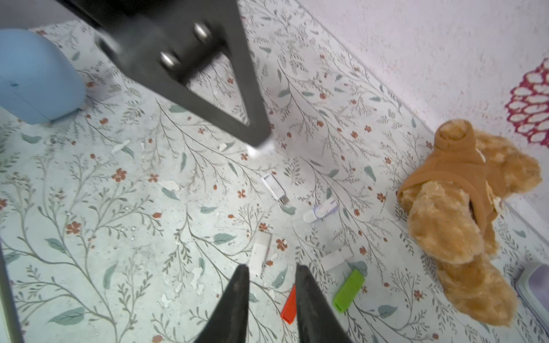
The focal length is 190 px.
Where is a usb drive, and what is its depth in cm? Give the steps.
Pixel: (271, 183)
Edges: (265, 174), (285, 203)
Size in pixels = sqrt((285 - 265)**2 + (203 - 174)**2) = 35 px
Physical size ~ 5.5 cm
Depth = focal length * physical size / size in pixels = 190 * 5.5 / 35 = 29.9 cm
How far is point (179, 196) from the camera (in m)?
0.284
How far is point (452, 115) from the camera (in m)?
0.432
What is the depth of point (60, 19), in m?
0.376
